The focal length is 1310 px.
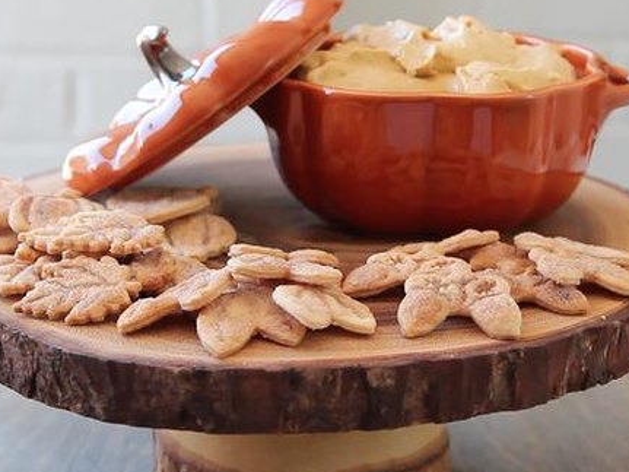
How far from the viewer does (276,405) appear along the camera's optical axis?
595 millimetres

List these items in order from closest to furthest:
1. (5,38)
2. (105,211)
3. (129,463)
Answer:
(105,211), (129,463), (5,38)

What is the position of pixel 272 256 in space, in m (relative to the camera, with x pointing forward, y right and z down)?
(0.66, -0.02, 0.01)

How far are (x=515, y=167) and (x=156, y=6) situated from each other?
2.14 ft

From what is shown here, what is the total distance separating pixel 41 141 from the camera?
1.37 meters

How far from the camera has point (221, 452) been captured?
772mm

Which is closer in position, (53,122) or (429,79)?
(429,79)

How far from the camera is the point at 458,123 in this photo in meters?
0.74

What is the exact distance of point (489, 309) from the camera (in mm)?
635

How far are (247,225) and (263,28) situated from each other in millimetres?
126

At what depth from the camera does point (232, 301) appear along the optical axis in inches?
25.1

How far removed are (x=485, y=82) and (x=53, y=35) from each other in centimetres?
69

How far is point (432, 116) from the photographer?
0.74 m

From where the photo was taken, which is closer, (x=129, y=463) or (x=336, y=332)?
(x=336, y=332)

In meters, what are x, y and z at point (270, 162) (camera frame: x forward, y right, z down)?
(0.96, -0.03, -0.05)

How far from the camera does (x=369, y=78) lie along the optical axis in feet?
2.53

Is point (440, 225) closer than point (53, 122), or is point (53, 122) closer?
point (440, 225)

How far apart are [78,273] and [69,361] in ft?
0.25

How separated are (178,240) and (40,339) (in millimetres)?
148

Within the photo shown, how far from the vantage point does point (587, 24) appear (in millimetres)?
1408

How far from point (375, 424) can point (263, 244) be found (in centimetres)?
20

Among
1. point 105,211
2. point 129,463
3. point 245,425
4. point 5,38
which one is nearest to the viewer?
point 245,425

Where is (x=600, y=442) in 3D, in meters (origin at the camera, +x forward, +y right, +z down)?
(0.91, 0.20, 0.14)
